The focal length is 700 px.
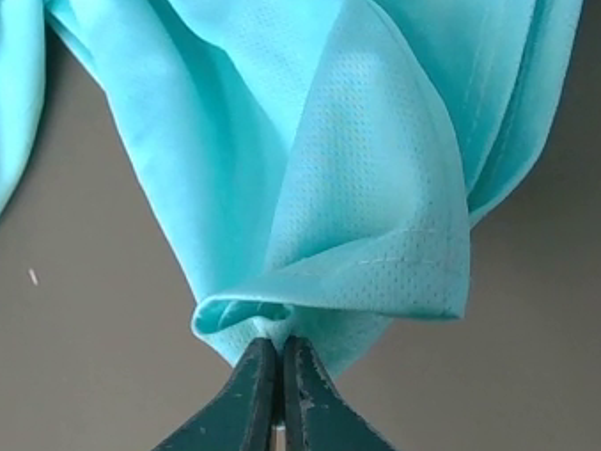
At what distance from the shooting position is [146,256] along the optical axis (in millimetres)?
291

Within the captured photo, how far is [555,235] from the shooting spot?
0.186m

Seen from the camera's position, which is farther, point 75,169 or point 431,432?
point 75,169

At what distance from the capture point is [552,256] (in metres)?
0.188

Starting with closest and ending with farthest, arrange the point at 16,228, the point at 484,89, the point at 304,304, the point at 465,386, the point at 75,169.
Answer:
the point at 304,304 → the point at 484,89 → the point at 465,386 → the point at 75,169 → the point at 16,228

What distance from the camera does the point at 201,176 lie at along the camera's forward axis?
20.7cm

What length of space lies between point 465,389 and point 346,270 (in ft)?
0.313

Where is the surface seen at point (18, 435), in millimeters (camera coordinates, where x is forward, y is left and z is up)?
(400, 165, -123)

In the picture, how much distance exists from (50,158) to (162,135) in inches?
4.95

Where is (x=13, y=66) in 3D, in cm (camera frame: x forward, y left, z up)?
(27.3, 11.2, 6.2)

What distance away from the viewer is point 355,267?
0.140 m

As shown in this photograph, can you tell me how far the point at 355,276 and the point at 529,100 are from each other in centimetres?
7.4

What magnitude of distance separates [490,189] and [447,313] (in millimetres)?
56

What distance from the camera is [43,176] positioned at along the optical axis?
0.322m

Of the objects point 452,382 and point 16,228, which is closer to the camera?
point 452,382

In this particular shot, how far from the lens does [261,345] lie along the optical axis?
13.3 cm

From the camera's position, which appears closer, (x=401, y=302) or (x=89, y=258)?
(x=401, y=302)

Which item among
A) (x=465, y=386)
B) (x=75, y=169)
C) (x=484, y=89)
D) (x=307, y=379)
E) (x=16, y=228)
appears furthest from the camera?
(x=16, y=228)

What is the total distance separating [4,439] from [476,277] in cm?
33.2

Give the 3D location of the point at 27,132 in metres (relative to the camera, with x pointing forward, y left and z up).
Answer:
(0.299, 0.117, 0.040)

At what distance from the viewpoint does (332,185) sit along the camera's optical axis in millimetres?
152

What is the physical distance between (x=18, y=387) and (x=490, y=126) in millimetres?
316

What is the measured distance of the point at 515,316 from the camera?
0.651 feet
